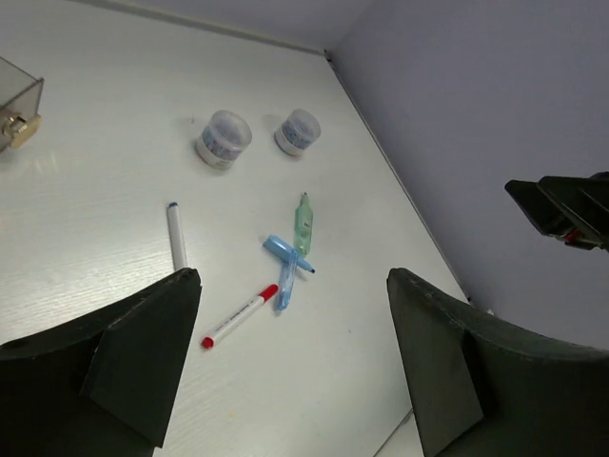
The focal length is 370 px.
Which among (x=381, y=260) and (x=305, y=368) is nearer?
(x=305, y=368)

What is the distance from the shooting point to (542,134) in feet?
2.30

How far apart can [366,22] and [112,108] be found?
67.4 centimetres

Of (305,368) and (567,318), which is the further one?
(567,318)

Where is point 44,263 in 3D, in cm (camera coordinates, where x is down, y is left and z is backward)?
(2.6, 23.4, -32.8)

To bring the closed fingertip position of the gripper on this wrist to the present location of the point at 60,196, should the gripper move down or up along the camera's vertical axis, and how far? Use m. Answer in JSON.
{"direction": "up", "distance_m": 0.053}

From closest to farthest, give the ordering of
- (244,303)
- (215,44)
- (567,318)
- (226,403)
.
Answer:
(226,403) → (244,303) → (215,44) → (567,318)

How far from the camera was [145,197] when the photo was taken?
421 mm

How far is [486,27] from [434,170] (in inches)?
11.71

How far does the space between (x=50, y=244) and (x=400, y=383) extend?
18.78 inches

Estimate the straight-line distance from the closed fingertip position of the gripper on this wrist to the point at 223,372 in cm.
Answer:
28.2

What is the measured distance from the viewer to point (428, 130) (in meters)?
0.84

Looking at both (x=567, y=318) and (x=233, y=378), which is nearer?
(x=233, y=378)

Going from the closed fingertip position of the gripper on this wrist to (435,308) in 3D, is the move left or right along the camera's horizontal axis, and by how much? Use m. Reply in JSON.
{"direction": "right", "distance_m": 0.040}

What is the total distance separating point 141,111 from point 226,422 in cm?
38.2

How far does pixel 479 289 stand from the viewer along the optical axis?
0.84m

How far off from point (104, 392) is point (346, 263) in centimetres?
52.5

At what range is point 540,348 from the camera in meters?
0.07

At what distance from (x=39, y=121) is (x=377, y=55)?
74.7 centimetres

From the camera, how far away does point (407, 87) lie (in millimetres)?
849

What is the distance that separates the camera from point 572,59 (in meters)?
0.65

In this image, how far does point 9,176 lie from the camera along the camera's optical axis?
0.34 m

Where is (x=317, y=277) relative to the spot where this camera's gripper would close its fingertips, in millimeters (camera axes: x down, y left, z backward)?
(47, -21, -389)

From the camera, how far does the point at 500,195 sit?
0.77 metres

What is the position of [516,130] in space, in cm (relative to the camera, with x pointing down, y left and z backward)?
(-20.3, -41.3, -72.8)

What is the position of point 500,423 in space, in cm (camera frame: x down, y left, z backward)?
(3.4, -3.4, -6.6)

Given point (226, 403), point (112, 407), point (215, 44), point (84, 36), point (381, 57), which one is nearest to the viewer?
point (112, 407)
